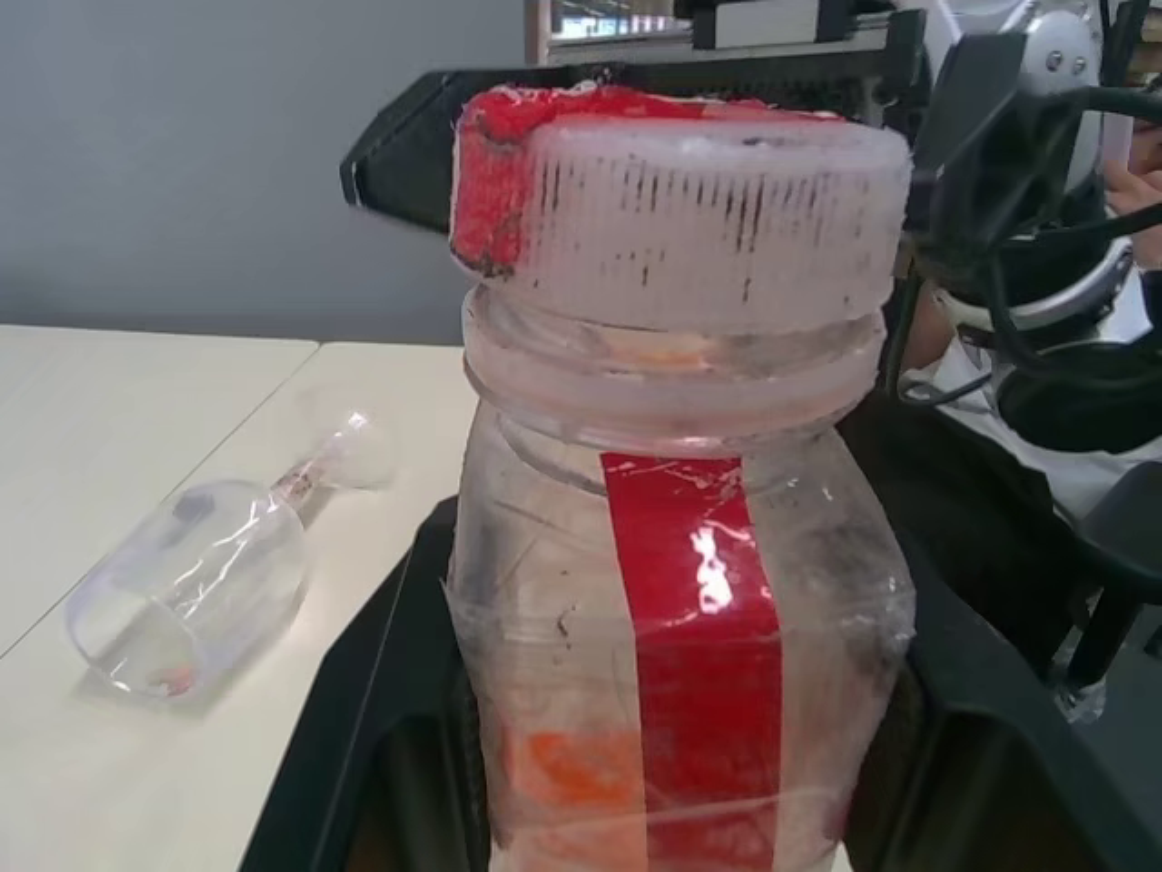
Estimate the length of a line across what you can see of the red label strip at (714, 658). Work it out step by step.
True size ≈ 1.2 cm
Edges: (638, 668), (780, 651)
Apparent size = √((780 − 638)² + (668 − 651)²) = 143 px
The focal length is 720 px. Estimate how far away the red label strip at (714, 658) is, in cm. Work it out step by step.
Depth = focal length × true size / apparent size = 720 × 1.2 / 143 = 6.0 cm
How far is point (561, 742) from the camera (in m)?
0.062
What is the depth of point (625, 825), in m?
0.065
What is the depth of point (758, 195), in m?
0.054
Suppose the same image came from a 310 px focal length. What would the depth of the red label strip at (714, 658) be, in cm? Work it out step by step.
Depth = focal length × true size / apparent size = 310 × 1.2 / 143 = 2.6 cm
